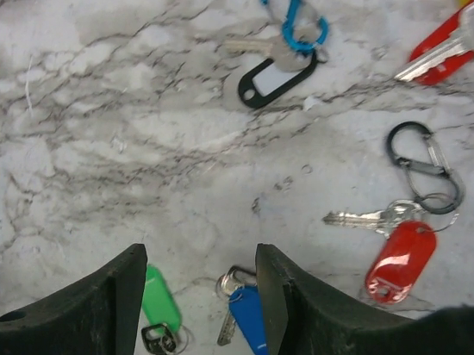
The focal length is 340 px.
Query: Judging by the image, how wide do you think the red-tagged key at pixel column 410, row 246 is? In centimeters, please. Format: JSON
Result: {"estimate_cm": 2.2}
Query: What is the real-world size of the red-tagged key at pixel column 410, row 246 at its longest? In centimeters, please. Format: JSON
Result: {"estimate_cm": 4.9}
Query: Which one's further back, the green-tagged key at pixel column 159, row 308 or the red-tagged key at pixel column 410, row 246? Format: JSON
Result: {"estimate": "green-tagged key"}
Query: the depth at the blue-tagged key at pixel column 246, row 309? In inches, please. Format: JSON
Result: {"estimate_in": 7.9}
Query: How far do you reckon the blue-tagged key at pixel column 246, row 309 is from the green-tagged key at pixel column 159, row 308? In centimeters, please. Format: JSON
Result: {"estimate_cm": 5.7}
